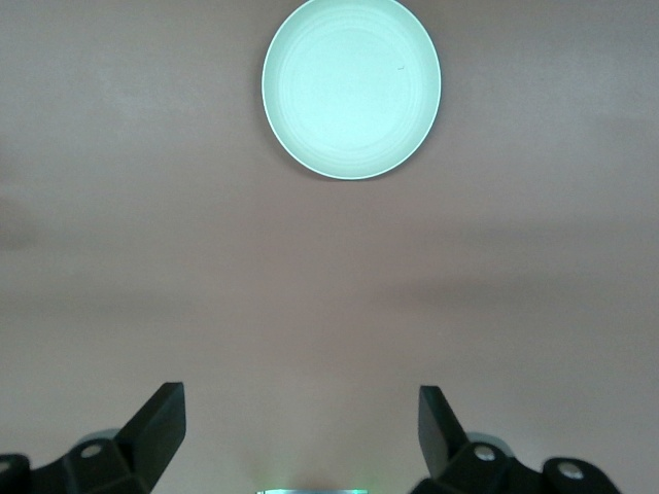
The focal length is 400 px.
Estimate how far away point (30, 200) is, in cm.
55.2
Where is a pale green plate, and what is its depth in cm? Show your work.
Pixel: (350, 86)
Endpoints: (262, 90), (441, 90)
Size in the image = 441 - 262 = 179 px
True size ≈ 22.5 cm
Depth = focal length · true size / size in the image = 400 · 22.5 / 179 = 50.3 cm
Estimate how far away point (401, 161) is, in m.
0.53
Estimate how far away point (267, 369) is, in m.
0.62
